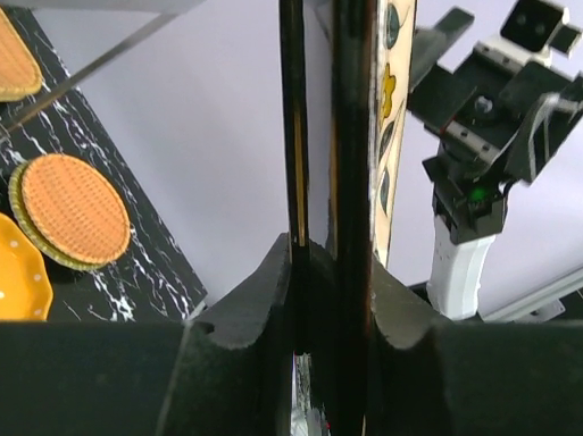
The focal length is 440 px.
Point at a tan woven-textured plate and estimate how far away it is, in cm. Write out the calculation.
Position in the image: (74, 206)
Endpoints: (30, 163), (121, 254)
Span in pixels = sqrt((121 - 30)**2 + (254 - 163)**2) = 129 px
Real span ~ 17.6 cm
Depth = focal length * real span / span in pixels = 440 * 17.6 / 129 = 60.0 cm
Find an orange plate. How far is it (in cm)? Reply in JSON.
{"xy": [8, 285], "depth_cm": 47.4}
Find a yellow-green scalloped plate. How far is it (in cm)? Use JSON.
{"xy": [26, 225], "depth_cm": 54.8}
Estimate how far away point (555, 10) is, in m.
0.36
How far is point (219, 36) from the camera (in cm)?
86.3
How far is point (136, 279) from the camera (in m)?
0.73
